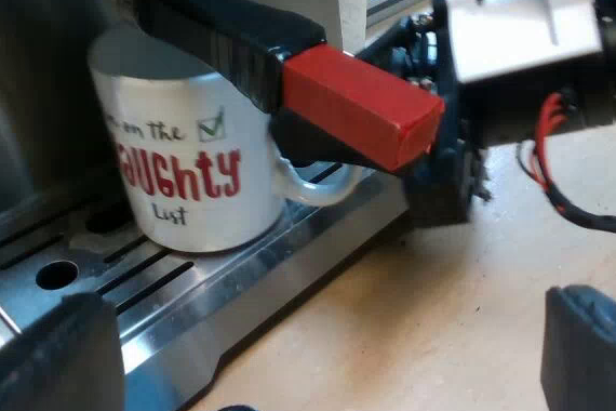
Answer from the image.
Question: Jaw opening for the red block at 378,114 (m)? A rough figure will do. Number only.
Answer: 0.02

Question: How far away from the viewer does the drip tray at 186,306 sit (m)? A rough figure will do. Number only.
Answer: 0.30

Question: how far away is the red block at 378,114 from the camera in this shot
Use m. A rough figure will do. Number only.
Answer: 0.17

Question: How long is it, the red block at 378,114 (m)? A rough figure will do. Number only.
Answer: 0.05

